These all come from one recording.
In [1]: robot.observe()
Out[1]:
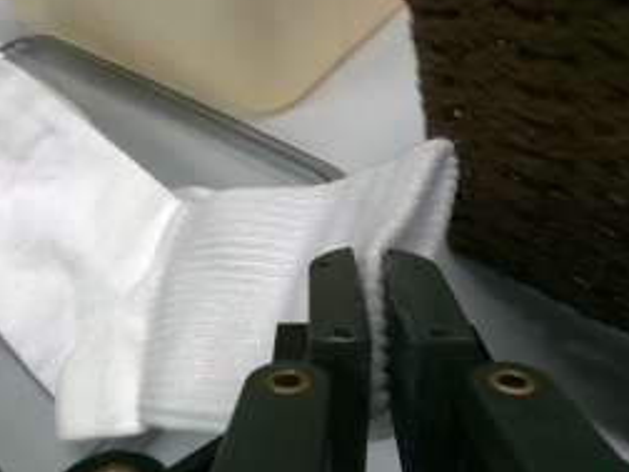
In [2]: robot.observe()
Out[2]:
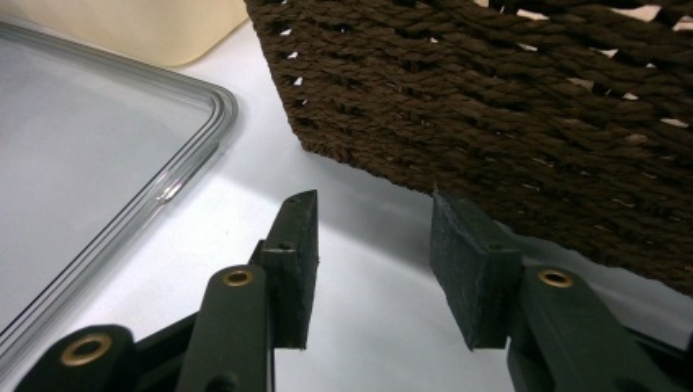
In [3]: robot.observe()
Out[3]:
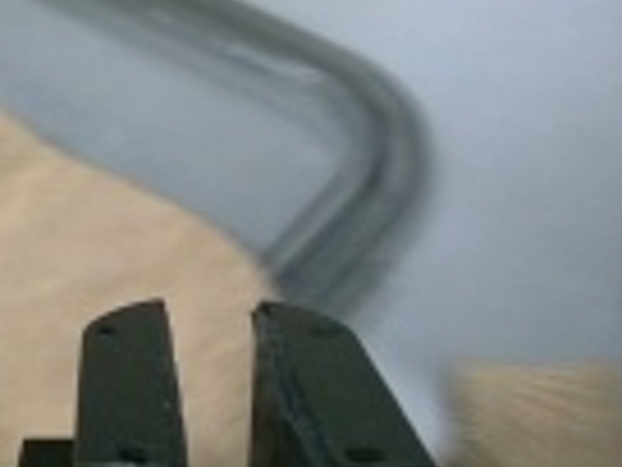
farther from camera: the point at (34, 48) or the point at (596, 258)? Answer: the point at (34, 48)
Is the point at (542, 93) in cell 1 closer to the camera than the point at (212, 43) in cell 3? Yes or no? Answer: yes
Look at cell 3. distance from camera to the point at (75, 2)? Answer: 8.4 in
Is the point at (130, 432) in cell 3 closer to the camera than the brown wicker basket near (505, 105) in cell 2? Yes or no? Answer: yes
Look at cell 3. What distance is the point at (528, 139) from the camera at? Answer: 7.3 in
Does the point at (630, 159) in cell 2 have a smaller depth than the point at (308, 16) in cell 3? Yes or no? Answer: yes
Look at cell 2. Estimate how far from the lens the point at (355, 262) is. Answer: 5.5 in
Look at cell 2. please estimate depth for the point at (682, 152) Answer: 3.3 in
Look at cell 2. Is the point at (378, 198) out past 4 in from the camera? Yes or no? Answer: yes
